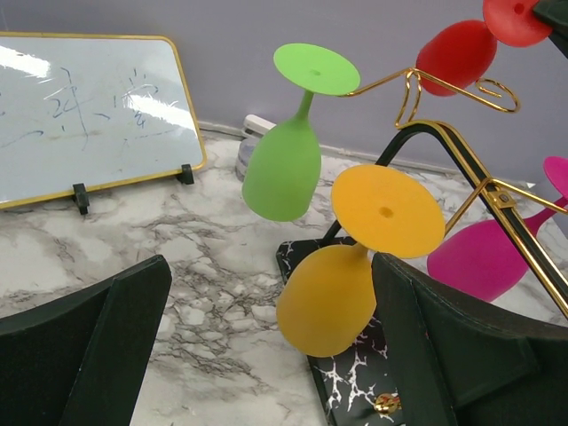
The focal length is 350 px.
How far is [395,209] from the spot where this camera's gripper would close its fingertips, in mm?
107

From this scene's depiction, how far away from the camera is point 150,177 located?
50.3cm

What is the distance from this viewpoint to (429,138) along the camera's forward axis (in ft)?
2.472

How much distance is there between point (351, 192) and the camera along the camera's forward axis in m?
0.220

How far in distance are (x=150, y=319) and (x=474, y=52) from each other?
0.449 meters

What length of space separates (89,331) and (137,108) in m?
0.485

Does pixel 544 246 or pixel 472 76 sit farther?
pixel 544 246

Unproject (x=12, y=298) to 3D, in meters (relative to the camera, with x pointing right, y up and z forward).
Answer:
(-0.301, -0.089, 0.378)

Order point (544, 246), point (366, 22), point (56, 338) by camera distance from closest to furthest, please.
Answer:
point (56, 338) → point (366, 22) → point (544, 246)

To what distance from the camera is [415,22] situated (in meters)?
0.557

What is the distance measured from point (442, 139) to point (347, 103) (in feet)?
1.275

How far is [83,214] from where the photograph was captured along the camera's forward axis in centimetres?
45.6

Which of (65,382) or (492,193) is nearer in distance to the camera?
(65,382)

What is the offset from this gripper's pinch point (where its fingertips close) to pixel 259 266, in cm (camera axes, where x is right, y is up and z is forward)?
(-3.2, -5.1, 34.7)

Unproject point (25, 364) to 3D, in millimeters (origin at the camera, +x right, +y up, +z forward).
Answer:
(-51, -28, 66)

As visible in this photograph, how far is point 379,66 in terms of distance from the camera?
2.005ft

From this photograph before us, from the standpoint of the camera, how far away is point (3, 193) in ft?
1.343

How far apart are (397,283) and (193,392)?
13.22 inches

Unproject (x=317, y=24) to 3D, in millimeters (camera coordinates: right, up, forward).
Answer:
(47, 306, 546)

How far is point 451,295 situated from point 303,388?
1.201 feet

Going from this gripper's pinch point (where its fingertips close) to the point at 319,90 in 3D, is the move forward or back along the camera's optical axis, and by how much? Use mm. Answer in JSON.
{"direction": "forward", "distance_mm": 122}

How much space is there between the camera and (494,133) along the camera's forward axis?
0.765 m

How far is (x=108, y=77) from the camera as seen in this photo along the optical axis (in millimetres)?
486

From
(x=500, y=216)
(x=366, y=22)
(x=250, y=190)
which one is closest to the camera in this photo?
(x=500, y=216)

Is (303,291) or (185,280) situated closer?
(303,291)

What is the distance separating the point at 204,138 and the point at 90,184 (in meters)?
0.224

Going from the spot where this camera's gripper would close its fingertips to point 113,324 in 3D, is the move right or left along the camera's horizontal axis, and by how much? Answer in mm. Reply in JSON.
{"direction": "left", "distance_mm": 43}
